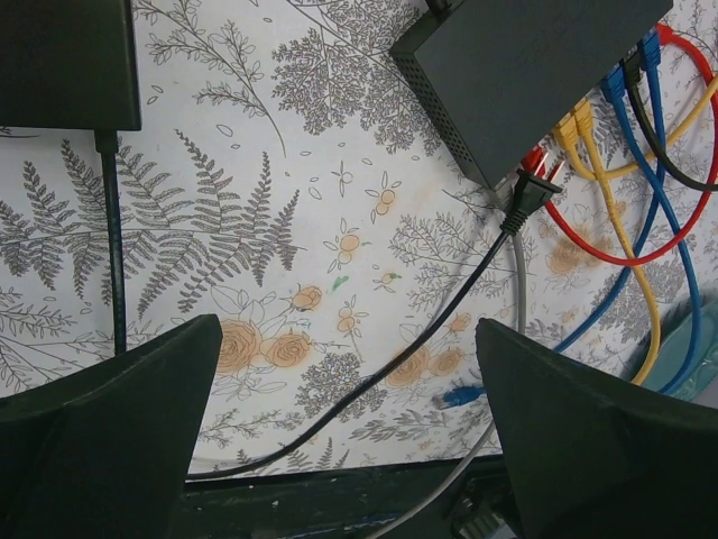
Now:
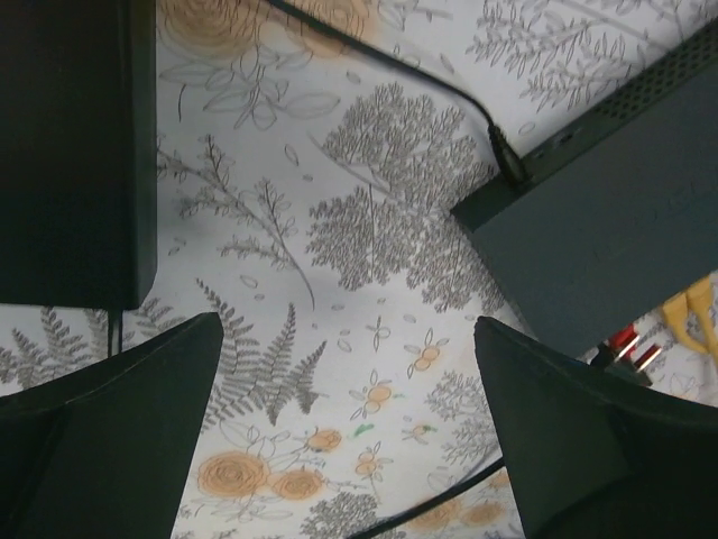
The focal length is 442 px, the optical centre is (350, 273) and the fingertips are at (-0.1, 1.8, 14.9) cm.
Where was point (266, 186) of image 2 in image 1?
[231, 29]
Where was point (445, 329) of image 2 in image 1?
[397, 171]
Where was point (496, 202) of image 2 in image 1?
[426, 29]
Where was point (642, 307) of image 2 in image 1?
[545, 125]
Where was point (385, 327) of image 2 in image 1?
[347, 171]
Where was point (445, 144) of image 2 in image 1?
out of view
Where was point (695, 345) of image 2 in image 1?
[586, 173]
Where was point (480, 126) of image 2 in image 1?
out of view
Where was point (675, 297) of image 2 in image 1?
[567, 118]
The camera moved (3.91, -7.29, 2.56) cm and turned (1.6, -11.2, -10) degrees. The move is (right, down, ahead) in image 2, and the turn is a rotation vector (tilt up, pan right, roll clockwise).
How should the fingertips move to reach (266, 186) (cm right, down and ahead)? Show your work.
In image 1: (231, 29)
Lens distortion: small
Without the rotation = (231, 29) rotated by (-1.6, 11.2, 10) degrees = (362, 41)
Parallax in y = 41 − 186 = -145 px
Pixels from centre = 41 − 273 = -232 px
Depth = (focal length × move down − pixels from centre × move ahead) ÷ parallax = (442 × (-7.29) − (-232) × 2.56) ÷ (-145) = (-3222.18 − (-593.92)) ÷ (-145) = -2628.26 ÷ (-145) = 18.1 cm
Right of the camera = (x − centre x) × depth ÷ focal length = (266 − 350) × 18.1 ÷ 442 = -3.4 cm
Down from the camera = (y − centre y) × depth ÷ focal length = (186 − 273) × 18.1 ÷ 442 = -3.6 cm
Offset = (right, down, depth) − fingertips = (-3.4, -3.6, 18.1) − (-0.1, 1.8, 14.9) = (-3.3, -5.4, 3.2) cm
Between the fingers? no
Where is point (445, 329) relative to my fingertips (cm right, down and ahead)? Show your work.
In image 1: (397, 171)
Lens distortion: small
Without the rotation = (397, 171) rotated by (-1.6, 11.2, 10) degrees = (503, 197)
Parallax in y = 197 − 329 = -132 px
Pixels from centre = 197 − 273 = -76 px
Depth = (focal length × move down − pixels from centre × move ahead) ÷ parallax = (442 × (-7.29) − (-76) × 2.56) ÷ (-132) = (-3222.18 − (-194.56)) ÷ (-132) = -3027.62 ÷ (-132) = 22.9 cm
Right of the camera = (x − centre x) × depth ÷ focal length = (445 − 350) × 22.9 ÷ 442 = 4.9 cm
Down from the camera = (y − centre y) × depth ÷ focal length = (329 − 273) × 22.9 ÷ 442 = 2.9 cm
Offset = (right, down, depth) − fingertips = (4.9, 2.9, 22.9) − (-0.1, 1.8, 14.9) = (5.0, 1.1, 8.0) cm
Between the fingers? no
